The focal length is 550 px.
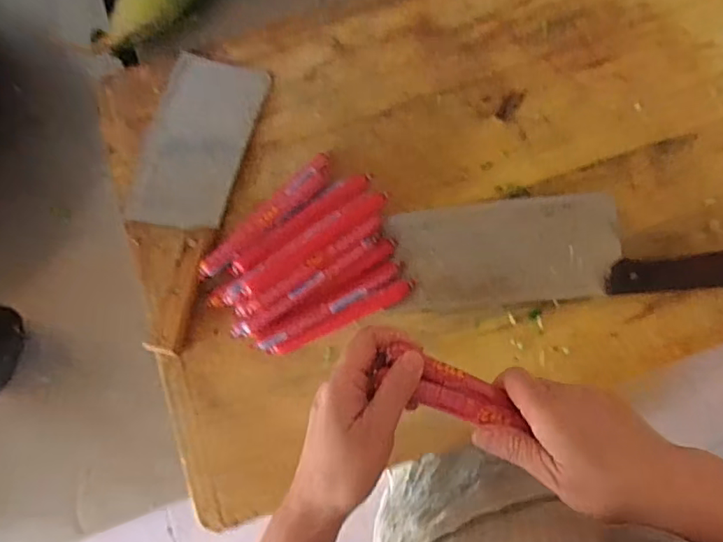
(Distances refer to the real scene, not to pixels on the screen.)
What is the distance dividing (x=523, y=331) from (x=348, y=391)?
0.191 meters

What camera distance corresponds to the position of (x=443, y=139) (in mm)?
515

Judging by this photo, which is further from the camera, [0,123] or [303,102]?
[0,123]

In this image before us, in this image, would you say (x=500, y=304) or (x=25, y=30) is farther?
(x=25, y=30)

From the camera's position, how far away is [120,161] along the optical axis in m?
0.556

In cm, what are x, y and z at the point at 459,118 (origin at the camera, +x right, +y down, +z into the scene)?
(9.6, -14.8, 51.6)

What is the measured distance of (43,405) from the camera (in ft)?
1.919

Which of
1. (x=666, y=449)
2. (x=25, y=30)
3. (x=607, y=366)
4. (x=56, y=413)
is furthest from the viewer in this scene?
(x=25, y=30)

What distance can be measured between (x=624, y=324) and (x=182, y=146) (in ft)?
1.443

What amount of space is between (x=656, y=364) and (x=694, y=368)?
117.7 centimetres

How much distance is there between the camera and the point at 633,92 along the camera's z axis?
0.499 meters

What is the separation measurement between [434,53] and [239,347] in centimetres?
33.6

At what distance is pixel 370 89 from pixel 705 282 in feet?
1.181

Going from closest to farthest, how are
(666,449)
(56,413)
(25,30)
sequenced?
(666,449) < (56,413) < (25,30)

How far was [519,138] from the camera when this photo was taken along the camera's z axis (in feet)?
1.650

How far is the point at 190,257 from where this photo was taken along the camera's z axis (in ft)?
1.667

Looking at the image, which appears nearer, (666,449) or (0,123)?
(666,449)

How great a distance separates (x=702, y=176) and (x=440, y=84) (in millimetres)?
266

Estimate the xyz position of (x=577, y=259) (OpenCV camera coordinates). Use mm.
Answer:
(193, -10, 463)

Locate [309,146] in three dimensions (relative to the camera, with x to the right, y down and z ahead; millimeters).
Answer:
(-47, -121, 535)

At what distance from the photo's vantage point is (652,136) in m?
0.489

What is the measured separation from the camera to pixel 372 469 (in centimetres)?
33.8

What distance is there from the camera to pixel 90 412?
573mm
